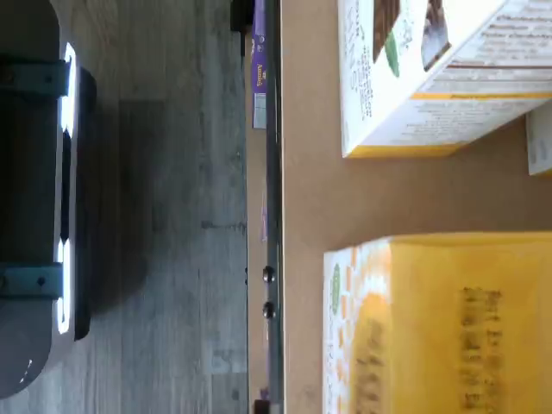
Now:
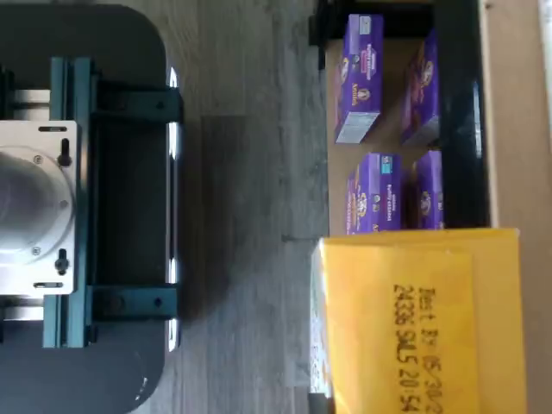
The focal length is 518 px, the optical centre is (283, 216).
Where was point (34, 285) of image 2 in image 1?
out of view
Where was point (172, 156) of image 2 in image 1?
[68, 132]
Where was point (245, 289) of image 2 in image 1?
[163, 276]
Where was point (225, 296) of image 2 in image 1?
[142, 283]
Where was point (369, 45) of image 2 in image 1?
hidden
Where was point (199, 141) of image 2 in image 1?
[117, 126]
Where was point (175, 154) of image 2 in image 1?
[72, 130]
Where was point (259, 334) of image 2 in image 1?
[176, 322]
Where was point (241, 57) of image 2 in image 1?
[162, 41]
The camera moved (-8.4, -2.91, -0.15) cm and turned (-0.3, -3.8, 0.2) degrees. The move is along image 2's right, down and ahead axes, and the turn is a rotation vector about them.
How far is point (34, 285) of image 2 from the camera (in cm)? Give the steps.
In image 1: out of view, so can't triangulate
Estimated depth ~ 55.5 cm
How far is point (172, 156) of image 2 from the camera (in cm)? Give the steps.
In image 1: (68, 132)
Lens distortion: small
Without the rotation = (68, 132) rotated by (0.3, 3.8, -0.2) degrees = (107, 132)
Parallax in x = 107 - 172 = -65 px
Pixels from centre = 107 - 283 = -176 px
Depth = (focal length * move right - pixels from centre * move ahead) / parallax = (518 * (-8.4) - (-176) * (-0.15)) / (-65) = (-4351.2 - 26.4) / (-65) = -4377.6 / (-65) = 67.3 cm
